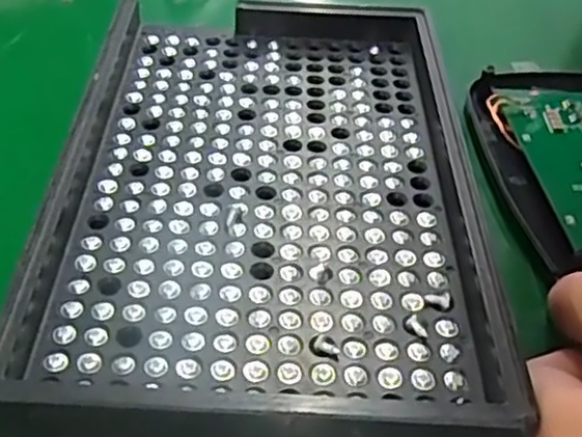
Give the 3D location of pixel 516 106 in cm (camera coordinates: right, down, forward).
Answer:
(6.4, -3.2, 21.3)

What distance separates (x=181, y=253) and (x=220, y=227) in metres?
0.011

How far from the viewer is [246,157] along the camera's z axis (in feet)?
0.581

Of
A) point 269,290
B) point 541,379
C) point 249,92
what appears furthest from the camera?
point 249,92

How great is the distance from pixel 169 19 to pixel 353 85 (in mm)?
421

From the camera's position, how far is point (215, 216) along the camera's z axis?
162 mm

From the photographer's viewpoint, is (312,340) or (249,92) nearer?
(312,340)

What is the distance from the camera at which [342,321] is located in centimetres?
14.3

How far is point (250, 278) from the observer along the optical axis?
0.490ft

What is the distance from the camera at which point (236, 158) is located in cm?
17.7

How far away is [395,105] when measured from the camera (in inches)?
7.73

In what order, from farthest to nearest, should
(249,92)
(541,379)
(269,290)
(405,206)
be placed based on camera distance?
(249,92)
(405,206)
(269,290)
(541,379)

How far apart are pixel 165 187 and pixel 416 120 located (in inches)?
2.69

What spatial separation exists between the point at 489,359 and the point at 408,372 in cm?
1.6

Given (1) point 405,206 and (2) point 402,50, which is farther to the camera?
(2) point 402,50

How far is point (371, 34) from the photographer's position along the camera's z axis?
0.716 feet

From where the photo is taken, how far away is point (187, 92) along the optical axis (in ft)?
0.643

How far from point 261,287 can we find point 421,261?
0.034 m

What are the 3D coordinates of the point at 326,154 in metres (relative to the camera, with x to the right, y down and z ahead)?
(0.009, -0.016, 0.179)

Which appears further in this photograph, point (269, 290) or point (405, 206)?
point (405, 206)

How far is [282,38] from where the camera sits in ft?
0.711

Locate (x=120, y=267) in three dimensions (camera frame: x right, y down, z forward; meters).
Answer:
(-0.035, 0.010, 0.150)
